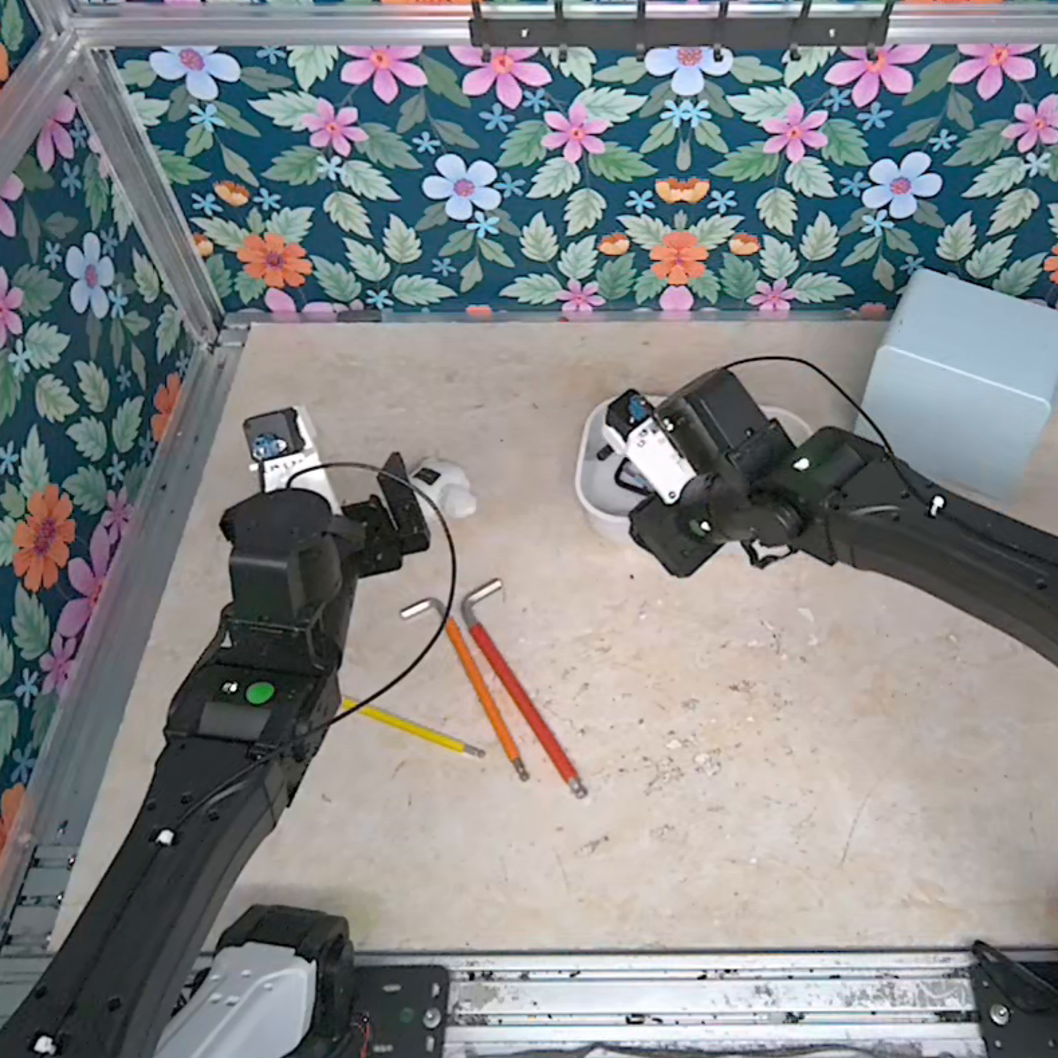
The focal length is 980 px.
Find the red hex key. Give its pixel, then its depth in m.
(469, 605), 0.977 m
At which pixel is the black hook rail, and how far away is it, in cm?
(562, 34), 94.0 cm
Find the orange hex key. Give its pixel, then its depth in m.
(480, 681), 0.927 m
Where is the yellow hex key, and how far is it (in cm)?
(416, 732), 89.8 cm
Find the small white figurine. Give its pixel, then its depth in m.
(452, 494), 1.018 m
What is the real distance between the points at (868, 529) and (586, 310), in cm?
71.4
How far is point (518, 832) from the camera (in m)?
0.849
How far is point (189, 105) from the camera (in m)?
1.034
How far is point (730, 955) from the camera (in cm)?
78.8
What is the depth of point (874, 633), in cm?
96.7
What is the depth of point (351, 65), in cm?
99.8
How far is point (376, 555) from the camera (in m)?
0.724
